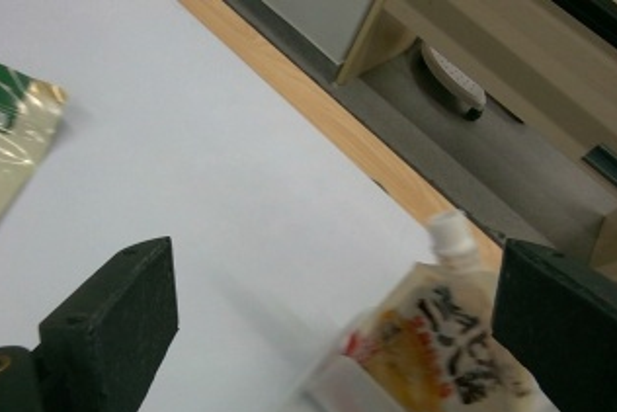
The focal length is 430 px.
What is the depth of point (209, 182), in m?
0.363
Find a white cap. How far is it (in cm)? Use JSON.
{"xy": [450, 229], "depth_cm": 19.2}
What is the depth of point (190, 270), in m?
0.312
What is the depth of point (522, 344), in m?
0.087
